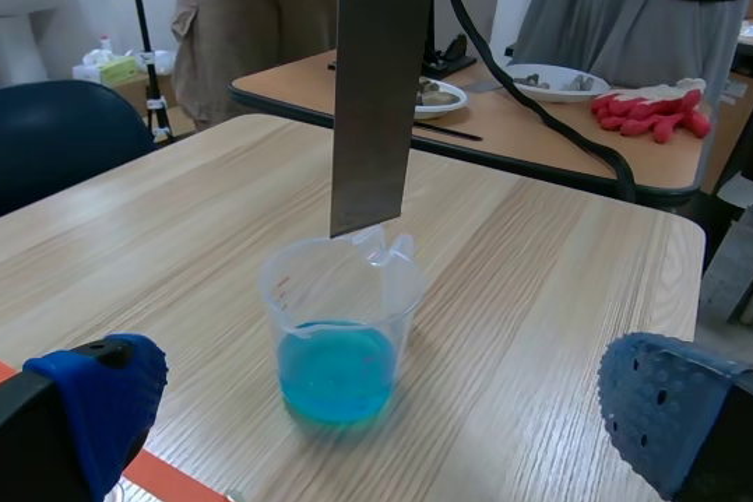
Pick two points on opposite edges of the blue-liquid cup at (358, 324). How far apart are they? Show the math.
True size ≈ 8.0 cm
Opposite edges: (274, 342), (412, 313)
Apparent size = √((412 − 274)² + (342 − 313)²) = 141 px
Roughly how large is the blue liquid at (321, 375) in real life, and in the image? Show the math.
True size ≈ 6.9 cm
Opposite edges: (280, 375), (393, 375)
Apparent size = 393 − 280 = 113 px
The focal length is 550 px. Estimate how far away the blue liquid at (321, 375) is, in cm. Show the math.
Distance from the camera = focal length × true size ÷ apparent size = 550 × 6.9 ÷ 113 = 33.6 cm
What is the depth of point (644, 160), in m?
0.692
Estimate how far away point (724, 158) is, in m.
1.516
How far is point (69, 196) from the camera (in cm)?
57.9
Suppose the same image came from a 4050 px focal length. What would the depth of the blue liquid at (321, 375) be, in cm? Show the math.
Distance from the camera = focal length × true size ÷ apparent size = 4050 × 6.9 ÷ 113 = 247.3 cm
